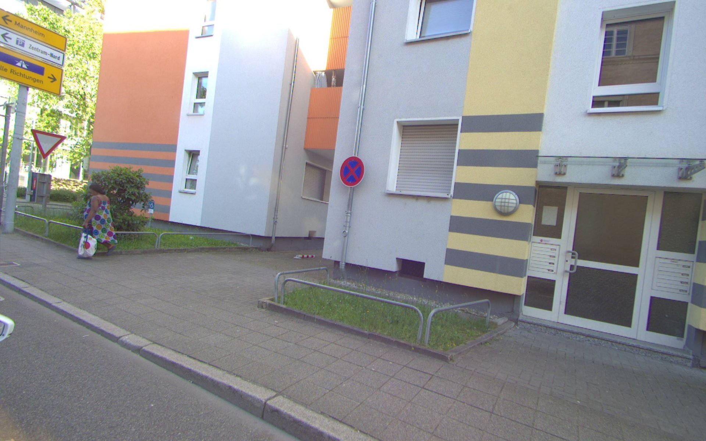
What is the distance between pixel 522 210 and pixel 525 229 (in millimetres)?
305

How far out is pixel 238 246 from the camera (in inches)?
449

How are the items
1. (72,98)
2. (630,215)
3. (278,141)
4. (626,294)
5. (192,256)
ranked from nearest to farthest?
(626,294) → (630,215) → (192,256) → (278,141) → (72,98)

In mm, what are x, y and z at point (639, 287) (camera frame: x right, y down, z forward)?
(4164, 808, 5306)

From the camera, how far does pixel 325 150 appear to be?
12956 millimetres

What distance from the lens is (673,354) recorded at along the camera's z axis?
4831 mm

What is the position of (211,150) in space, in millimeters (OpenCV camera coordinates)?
(-5099, -2763, 12958)

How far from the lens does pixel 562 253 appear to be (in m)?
5.81

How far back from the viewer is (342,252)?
24.3 feet

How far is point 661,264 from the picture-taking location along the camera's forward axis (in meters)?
5.21

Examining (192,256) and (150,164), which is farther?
(150,164)

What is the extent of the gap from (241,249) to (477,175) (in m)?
7.79

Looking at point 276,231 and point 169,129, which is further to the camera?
point 169,129

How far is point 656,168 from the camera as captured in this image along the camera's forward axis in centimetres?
499

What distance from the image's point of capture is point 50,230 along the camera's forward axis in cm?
957

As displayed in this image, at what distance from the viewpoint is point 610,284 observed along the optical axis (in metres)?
5.53

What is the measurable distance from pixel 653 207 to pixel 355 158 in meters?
4.82

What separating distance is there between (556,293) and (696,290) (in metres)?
1.69

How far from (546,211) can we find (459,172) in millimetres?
1530

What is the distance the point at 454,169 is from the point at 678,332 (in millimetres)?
3950

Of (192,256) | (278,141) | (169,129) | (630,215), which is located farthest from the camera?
(169,129)

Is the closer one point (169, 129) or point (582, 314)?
point (582, 314)

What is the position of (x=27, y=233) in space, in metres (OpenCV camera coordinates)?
(-8.51, 0.09, 9.44)
